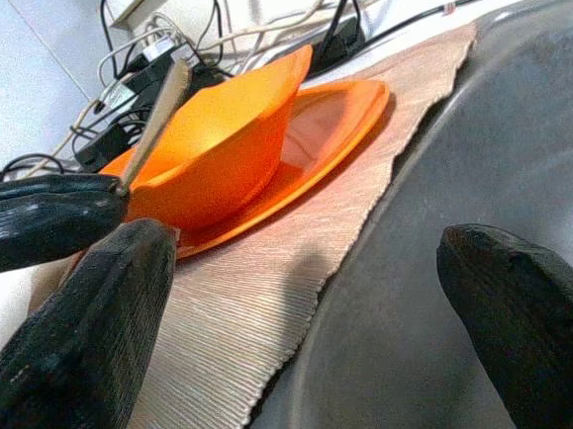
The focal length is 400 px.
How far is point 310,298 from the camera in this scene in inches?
6.02

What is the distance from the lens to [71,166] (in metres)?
0.688

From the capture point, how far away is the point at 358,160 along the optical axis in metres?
0.221

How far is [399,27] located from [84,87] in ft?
1.933

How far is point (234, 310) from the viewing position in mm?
171

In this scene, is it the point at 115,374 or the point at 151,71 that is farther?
the point at 151,71

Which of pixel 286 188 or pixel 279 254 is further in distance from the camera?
pixel 286 188

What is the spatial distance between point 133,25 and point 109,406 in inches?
32.22

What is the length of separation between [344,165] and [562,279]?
0.540 feet

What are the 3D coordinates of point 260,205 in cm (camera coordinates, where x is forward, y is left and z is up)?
(23.8, 1.6, 0.6)

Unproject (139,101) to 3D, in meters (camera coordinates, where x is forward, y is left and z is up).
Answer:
(0.623, 0.237, 0.182)

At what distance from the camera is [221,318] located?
0.172 m

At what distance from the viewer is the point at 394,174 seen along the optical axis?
0.201 metres

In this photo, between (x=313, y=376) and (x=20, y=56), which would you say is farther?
(x=20, y=56)

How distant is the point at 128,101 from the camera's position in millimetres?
625

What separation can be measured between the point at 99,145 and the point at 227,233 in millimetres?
362

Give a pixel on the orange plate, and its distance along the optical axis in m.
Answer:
(333,133), 0.255 m

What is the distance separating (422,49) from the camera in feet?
0.974
